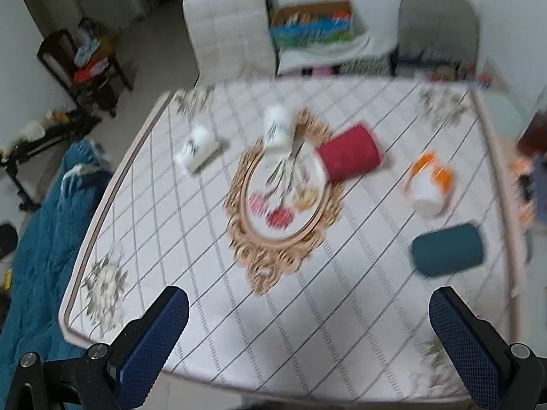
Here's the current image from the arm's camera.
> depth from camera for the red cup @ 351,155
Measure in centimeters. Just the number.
47.8
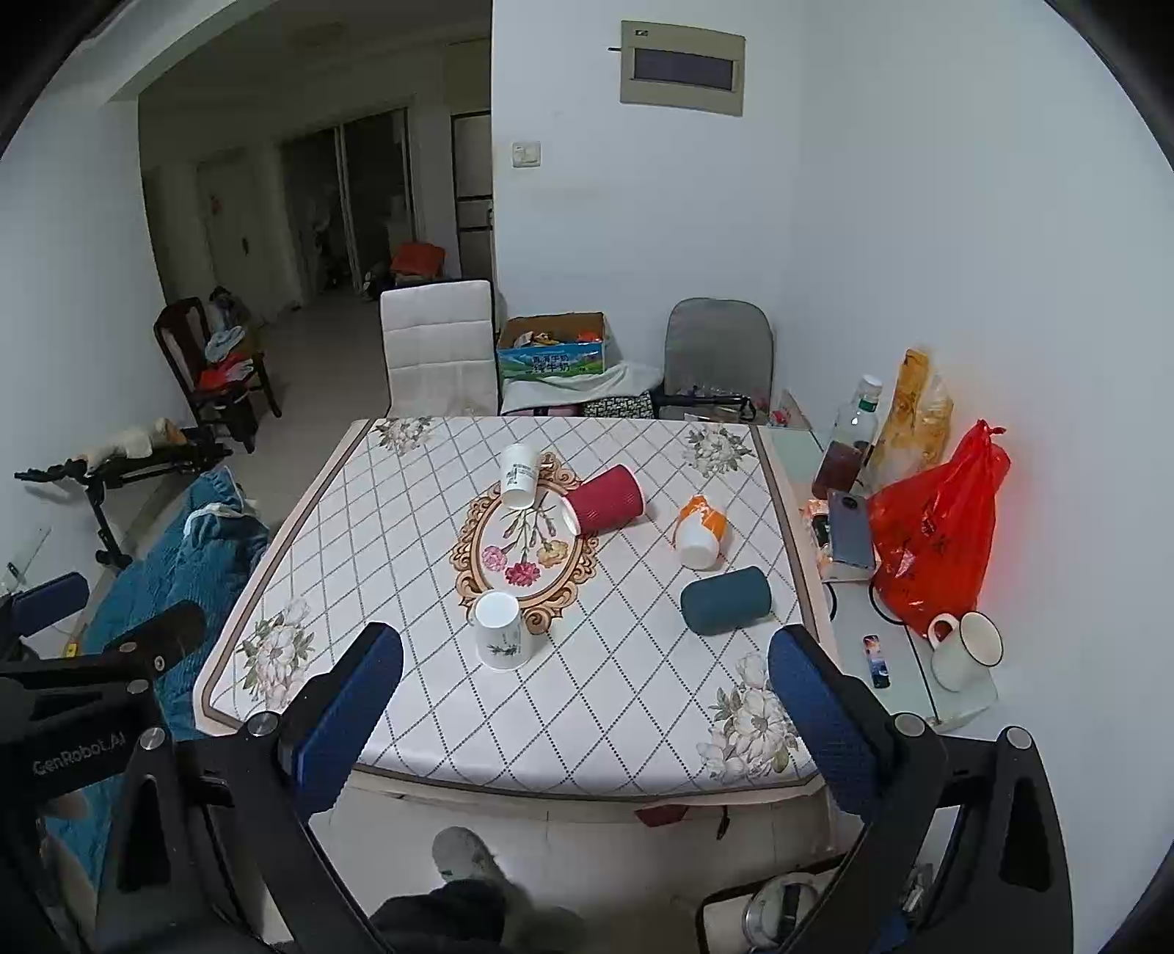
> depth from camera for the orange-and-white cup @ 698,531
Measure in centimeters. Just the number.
61.3
